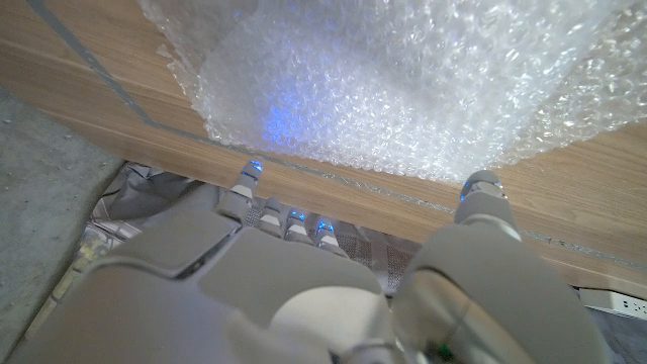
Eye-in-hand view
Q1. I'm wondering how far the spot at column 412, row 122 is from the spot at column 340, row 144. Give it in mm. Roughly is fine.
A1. 58

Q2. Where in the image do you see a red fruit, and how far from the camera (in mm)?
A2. can't see any red fruit

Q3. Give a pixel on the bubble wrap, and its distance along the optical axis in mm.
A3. column 404, row 81, 141 millimetres

